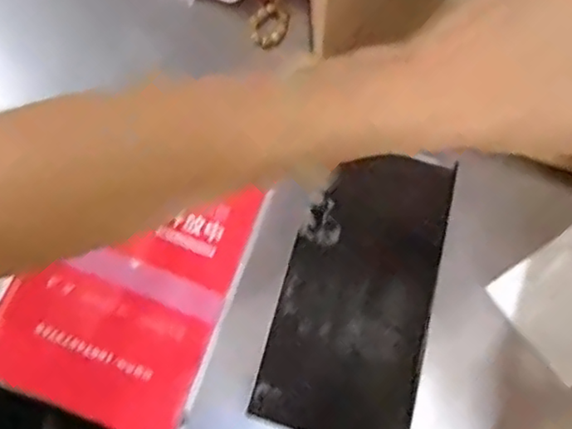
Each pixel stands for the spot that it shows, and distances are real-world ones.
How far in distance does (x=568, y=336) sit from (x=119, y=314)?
0.255 m

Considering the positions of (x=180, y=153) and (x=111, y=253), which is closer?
(x=180, y=153)

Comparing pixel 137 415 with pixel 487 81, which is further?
pixel 137 415

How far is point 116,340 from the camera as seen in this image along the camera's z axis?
366mm

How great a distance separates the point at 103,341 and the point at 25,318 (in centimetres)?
4.8

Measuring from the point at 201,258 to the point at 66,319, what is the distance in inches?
3.40

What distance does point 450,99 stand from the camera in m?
0.225

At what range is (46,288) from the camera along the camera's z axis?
1.207 ft

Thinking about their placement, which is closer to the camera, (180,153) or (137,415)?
(180,153)

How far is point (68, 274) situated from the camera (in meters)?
0.370

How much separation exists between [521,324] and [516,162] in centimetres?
11.8

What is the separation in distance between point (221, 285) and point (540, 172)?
23.0cm

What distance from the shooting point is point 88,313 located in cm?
36.8

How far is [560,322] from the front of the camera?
0.365 meters

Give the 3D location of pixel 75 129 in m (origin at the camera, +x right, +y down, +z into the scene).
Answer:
(-0.081, -0.033, 0.228)

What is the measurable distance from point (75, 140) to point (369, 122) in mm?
112

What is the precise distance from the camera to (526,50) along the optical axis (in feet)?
0.709

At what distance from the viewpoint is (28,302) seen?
36.4 centimetres

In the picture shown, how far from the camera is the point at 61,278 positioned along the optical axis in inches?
14.56

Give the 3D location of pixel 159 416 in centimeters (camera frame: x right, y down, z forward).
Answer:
(-7.1, 11.1, 35.3)

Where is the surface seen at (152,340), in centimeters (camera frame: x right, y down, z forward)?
(-7.9, 7.3, 36.7)
